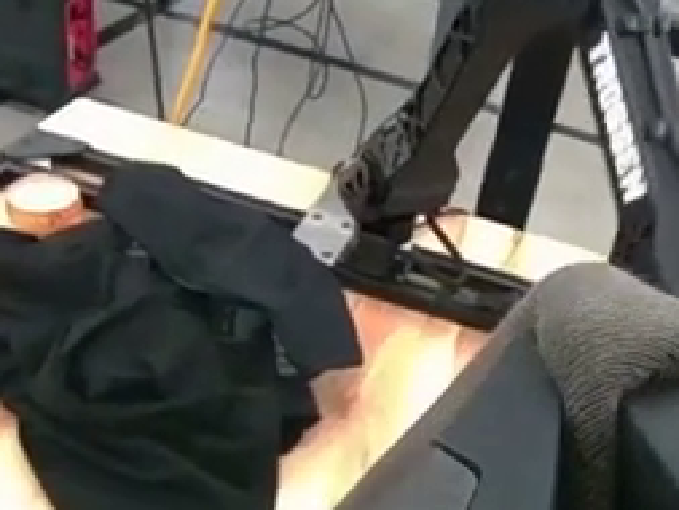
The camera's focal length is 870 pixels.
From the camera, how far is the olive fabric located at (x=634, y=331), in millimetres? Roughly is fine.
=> About 87 mm.
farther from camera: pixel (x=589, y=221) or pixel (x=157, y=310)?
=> Pixel (x=589, y=221).
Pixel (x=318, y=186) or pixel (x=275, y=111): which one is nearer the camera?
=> Pixel (x=318, y=186).
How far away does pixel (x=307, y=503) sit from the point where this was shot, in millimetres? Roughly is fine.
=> About 637 mm.
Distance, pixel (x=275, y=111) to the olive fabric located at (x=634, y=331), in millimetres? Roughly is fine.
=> About 2610 mm.
